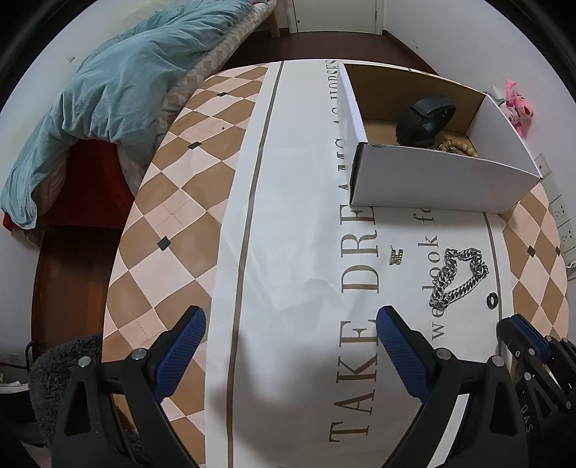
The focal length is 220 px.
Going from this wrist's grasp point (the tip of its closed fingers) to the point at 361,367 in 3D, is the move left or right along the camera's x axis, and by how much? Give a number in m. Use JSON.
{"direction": "right", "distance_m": 0.049}

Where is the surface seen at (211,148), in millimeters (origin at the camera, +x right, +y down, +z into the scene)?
(-85, -105, 216)

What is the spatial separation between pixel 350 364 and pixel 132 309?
19.0cm

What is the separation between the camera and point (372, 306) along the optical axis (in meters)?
0.14

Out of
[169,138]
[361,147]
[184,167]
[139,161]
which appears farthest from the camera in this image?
[139,161]

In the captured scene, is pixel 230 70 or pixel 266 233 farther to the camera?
pixel 230 70

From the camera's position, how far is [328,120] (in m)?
0.21

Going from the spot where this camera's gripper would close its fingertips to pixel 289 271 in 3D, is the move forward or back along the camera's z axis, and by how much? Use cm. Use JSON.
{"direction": "forward", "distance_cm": 2.8}

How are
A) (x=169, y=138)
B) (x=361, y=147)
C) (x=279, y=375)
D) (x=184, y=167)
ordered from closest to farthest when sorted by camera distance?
(x=361, y=147)
(x=279, y=375)
(x=184, y=167)
(x=169, y=138)

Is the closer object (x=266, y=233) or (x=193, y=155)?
(x=266, y=233)

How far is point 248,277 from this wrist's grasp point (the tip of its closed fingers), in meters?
0.04

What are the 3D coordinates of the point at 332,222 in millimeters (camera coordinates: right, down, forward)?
(33, -17, 168)

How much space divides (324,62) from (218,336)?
41.0 cm

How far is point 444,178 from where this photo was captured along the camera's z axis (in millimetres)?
121

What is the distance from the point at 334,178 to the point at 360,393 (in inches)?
6.75

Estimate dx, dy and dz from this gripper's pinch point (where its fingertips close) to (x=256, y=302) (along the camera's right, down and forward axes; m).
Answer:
(-0.023, 0.006, 0.022)

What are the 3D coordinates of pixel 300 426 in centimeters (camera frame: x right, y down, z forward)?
(0.8, 12.7, 11.6)

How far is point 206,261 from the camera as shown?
16.9cm

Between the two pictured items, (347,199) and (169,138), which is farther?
(169,138)

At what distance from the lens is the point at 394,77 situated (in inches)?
5.85

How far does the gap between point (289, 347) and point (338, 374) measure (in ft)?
0.13

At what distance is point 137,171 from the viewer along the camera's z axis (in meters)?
0.30

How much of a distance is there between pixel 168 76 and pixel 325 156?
0.34m

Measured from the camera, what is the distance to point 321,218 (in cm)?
17.0

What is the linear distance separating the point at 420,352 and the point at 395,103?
226 millimetres

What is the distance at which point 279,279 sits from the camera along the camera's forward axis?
0.16 meters

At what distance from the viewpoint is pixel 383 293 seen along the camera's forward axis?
0.14m
